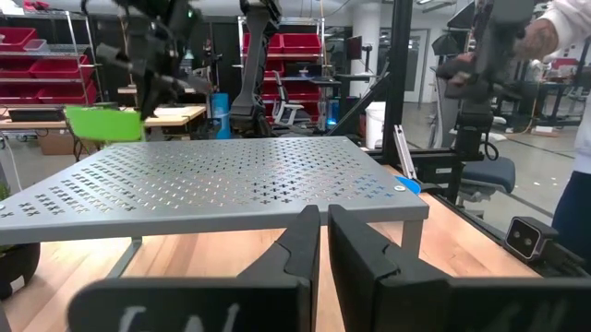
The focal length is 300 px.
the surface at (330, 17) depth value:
3.944 m
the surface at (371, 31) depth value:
3.970 m
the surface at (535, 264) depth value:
0.386 m
